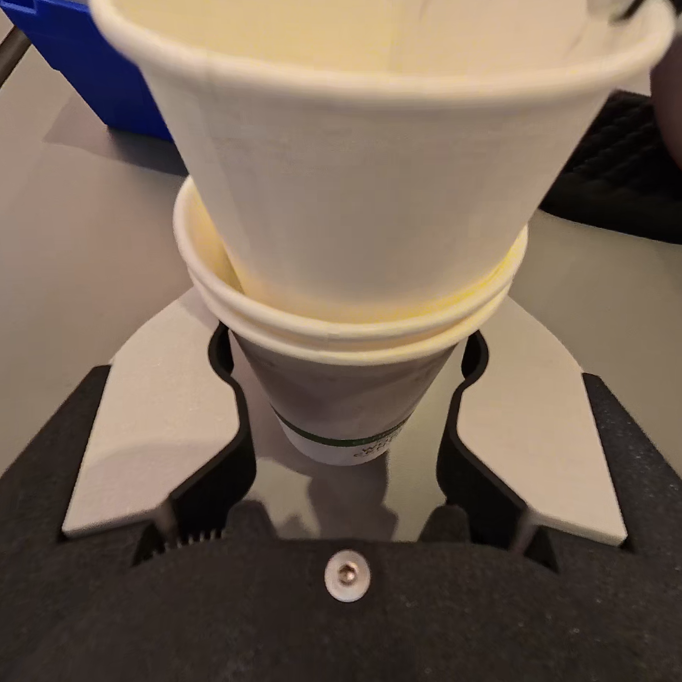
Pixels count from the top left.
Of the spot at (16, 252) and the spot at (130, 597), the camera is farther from the spot at (16, 252).
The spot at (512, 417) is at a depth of 7.8cm.
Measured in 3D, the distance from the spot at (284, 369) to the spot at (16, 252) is 26.1cm.
